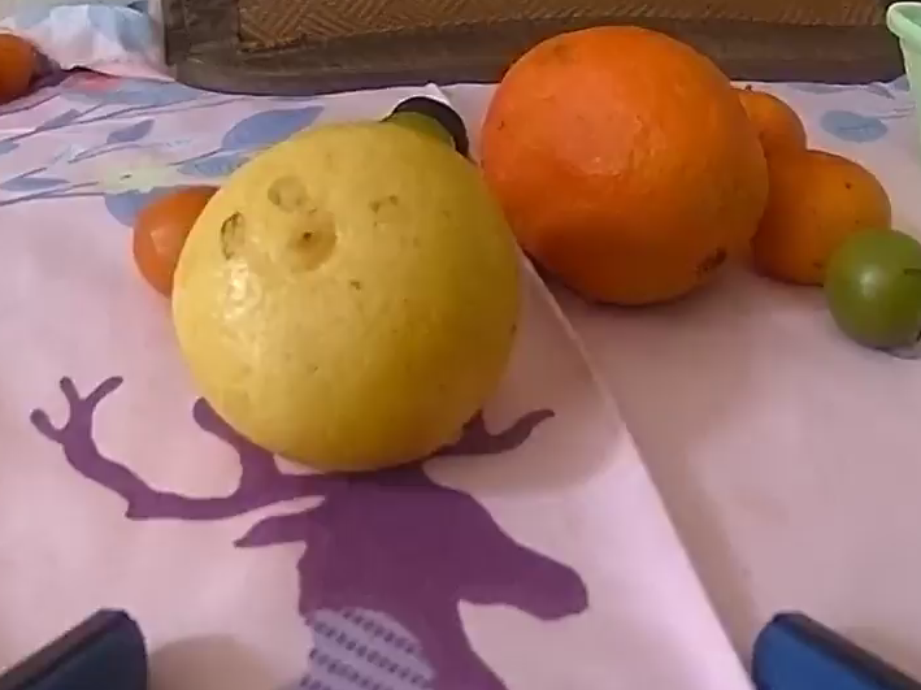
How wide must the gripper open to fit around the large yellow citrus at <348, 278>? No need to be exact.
6 cm.
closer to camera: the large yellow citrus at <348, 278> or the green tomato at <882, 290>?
The large yellow citrus.
